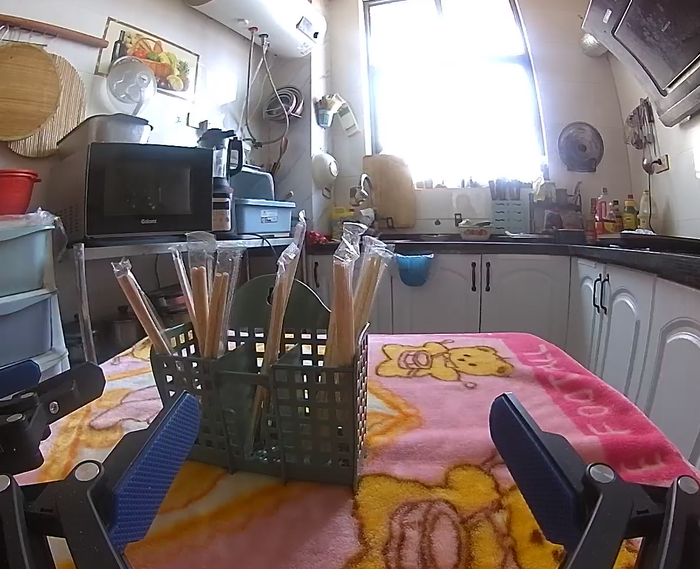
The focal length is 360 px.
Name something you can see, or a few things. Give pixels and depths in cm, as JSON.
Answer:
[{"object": "pink bear-print blanket", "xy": [465, 498], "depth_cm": 22.7}]

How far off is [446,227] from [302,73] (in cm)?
130.1

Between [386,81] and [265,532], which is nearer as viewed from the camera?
[265,532]

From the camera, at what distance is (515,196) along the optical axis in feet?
6.18

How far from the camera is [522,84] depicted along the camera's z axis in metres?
1.88

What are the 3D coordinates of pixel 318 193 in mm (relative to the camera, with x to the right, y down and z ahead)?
(-185, -544, 2096)

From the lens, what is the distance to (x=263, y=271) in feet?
6.24

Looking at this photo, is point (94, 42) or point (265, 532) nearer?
point (265, 532)

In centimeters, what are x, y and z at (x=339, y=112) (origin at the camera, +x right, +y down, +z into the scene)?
(-6.7, -112.8, 217.0)

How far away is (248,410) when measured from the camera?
26.2 centimetres

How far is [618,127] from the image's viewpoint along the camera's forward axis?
1553mm

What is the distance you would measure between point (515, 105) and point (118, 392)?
2415 mm

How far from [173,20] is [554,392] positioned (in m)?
1.98

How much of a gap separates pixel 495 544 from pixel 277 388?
0.621 feet

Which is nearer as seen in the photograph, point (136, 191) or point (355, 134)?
point (136, 191)

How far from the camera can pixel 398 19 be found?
2.13 metres

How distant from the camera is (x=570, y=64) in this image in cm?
163.2

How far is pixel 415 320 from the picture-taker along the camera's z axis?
1.63m
